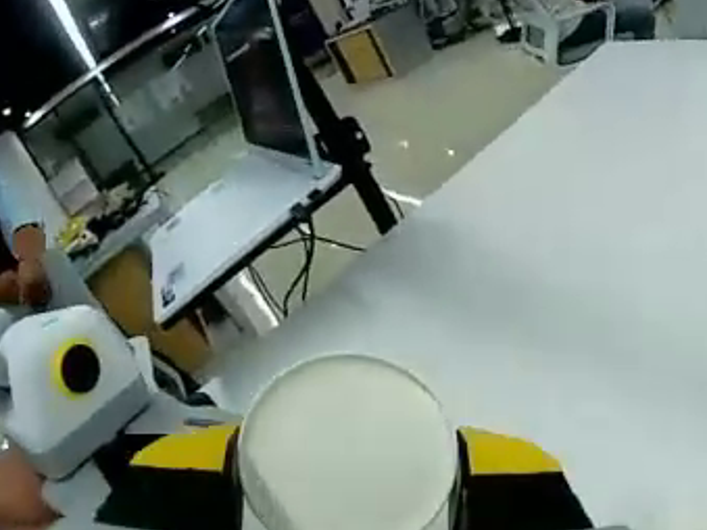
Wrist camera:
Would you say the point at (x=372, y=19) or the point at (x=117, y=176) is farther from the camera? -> point at (x=117, y=176)
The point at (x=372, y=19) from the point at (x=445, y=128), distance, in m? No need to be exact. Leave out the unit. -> 2.2
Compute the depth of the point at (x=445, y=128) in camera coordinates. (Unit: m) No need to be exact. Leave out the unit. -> 2.8
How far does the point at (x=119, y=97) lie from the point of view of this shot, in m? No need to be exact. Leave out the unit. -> 4.6
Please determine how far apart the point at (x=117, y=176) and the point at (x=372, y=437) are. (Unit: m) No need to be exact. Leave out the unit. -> 5.8
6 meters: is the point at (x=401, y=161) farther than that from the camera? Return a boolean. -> False
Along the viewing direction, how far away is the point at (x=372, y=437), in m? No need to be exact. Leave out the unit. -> 0.1
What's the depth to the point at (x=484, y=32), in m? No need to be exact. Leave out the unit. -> 4.5
